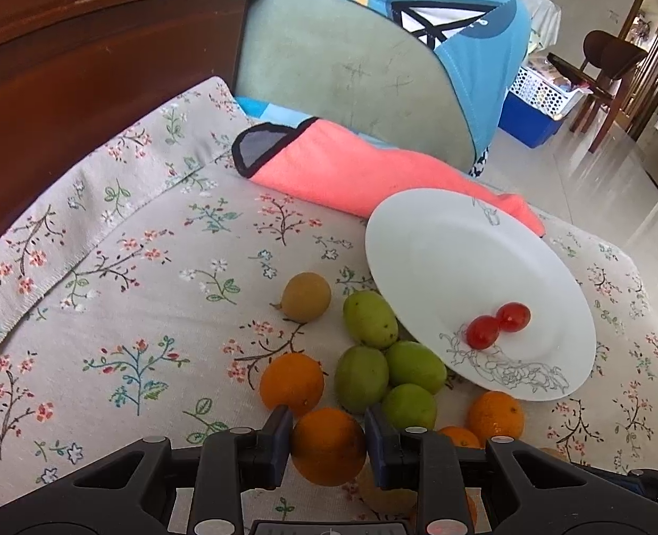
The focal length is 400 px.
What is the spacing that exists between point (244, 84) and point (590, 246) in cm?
47.8

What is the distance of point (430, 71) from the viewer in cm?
39.5

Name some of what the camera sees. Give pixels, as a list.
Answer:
- brownish fruit (385, 496)

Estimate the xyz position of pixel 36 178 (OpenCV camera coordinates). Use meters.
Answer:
(-0.202, -0.069, 0.218)

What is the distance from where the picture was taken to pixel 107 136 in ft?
0.90

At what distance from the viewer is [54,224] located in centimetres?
21.0

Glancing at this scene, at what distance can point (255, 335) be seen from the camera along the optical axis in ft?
0.71

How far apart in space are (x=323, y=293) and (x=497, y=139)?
5.262ft

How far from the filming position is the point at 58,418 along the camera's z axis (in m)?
0.15

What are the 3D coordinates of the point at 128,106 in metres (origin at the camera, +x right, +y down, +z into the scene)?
(-0.166, -0.141, 0.286)

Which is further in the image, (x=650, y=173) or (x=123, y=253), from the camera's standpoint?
(x=650, y=173)

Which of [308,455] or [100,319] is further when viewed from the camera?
[100,319]

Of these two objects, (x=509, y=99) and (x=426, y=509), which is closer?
(x=426, y=509)

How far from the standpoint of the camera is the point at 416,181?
1.130 feet

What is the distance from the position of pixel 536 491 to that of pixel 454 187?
1.088 feet

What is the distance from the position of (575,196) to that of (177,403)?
66.50 inches

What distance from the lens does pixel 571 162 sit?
67.18 inches

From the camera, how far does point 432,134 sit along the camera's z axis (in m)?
0.44
